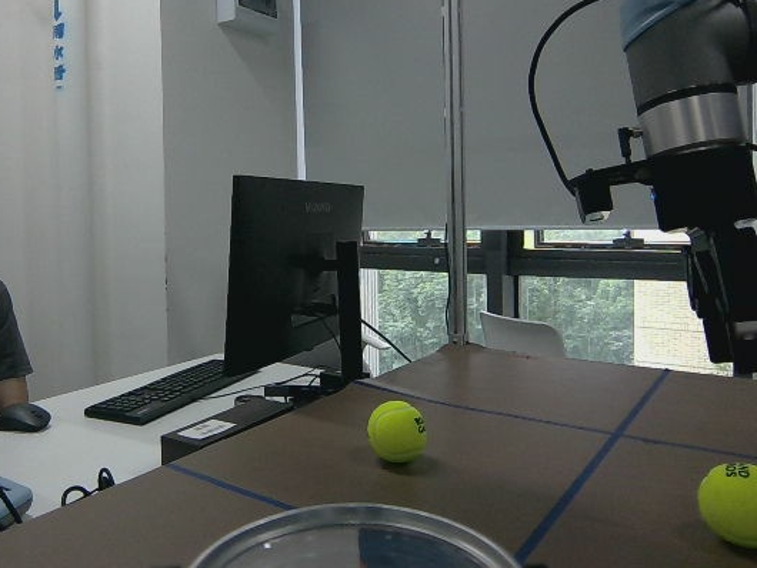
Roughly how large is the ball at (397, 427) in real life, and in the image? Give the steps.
True size ≈ 6.5 cm
Endpoints: (397, 401), (397, 461)
Size in the image = 461 − 401 = 60 px
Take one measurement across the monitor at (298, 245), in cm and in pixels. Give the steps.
True size ≈ 31.6 cm
Endpoints: (293, 355), (301, 181)
Size in the image = √((301 − 293)² + (355 − 181)²) = 174 px
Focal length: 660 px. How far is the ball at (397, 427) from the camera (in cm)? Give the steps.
Depth = focal length × true size ÷ size in the image = 660 × 6.5 ÷ 60 = 71.5 cm
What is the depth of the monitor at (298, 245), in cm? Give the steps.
Depth = focal length × true size ÷ size in the image = 660 × 31.6 ÷ 174 = 119.9 cm
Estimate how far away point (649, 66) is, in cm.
54.0
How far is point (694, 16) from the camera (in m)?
0.52
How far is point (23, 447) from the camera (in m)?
1.11
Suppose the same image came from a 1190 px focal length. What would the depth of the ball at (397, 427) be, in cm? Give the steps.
Depth = focal length × true size ÷ size in the image = 1190 × 6.5 ÷ 60 = 128.9 cm
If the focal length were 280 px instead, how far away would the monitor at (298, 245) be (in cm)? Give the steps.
Depth = focal length × true size ÷ size in the image = 280 × 31.6 ÷ 174 = 50.9 cm
